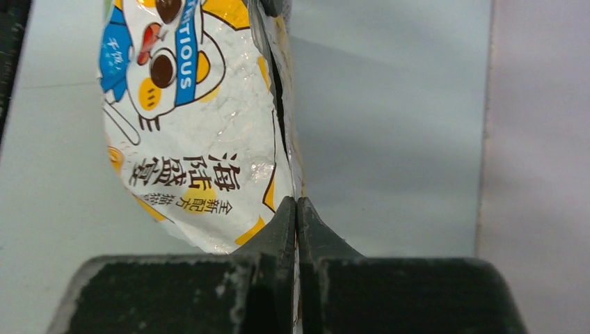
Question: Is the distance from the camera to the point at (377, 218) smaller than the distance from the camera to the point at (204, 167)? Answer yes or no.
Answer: No

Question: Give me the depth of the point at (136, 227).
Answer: Roughly 35.7 centimeters

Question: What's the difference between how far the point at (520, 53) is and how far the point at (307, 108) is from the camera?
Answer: Roughly 10.7 centimeters

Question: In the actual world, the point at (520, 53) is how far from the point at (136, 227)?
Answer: Roughly 69.8 centimeters

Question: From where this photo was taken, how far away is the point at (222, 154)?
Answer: Roughly 18.0 centimeters

